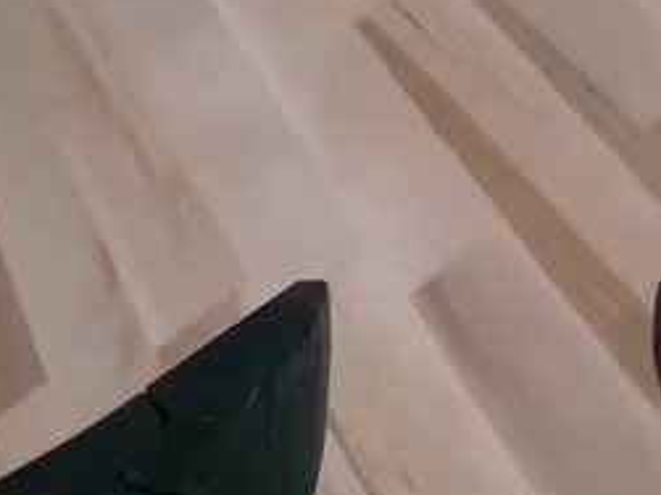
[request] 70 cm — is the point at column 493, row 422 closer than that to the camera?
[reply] Yep.
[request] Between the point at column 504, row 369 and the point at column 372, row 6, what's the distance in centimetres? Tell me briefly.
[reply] Close to 16.1 cm.
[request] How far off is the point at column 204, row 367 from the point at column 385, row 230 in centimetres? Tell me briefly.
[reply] Around 23.3 cm.
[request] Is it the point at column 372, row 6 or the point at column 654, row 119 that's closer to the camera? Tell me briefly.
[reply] The point at column 654, row 119 is the nearer one.
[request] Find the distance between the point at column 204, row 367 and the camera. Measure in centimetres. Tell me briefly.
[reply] Somewhere near 8.2 cm.
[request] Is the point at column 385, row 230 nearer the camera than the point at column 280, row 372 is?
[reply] Nope.
